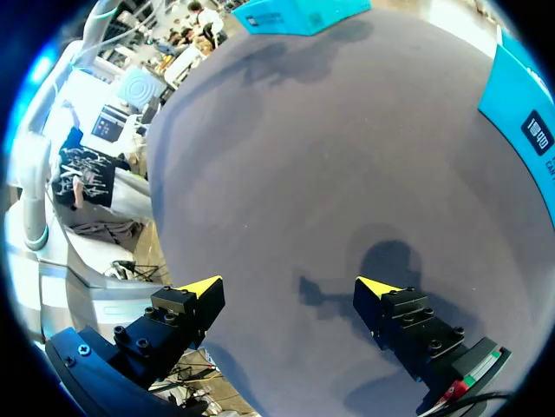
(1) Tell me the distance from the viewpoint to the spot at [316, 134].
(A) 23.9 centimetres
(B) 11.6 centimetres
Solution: (A) 23.9 centimetres
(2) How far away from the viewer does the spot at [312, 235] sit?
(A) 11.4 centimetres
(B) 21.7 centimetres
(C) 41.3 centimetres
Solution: (B) 21.7 centimetres
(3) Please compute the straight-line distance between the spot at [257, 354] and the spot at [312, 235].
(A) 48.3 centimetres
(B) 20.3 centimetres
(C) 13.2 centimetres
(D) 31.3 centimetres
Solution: (B) 20.3 centimetres
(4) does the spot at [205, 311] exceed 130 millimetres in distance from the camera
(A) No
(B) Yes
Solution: (A) No
